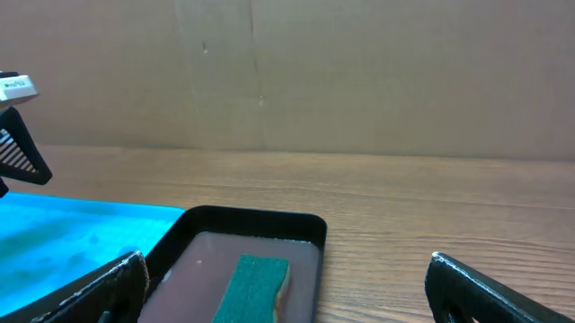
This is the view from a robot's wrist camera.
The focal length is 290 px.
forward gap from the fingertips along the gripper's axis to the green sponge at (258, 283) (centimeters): 13.3
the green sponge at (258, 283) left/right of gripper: left
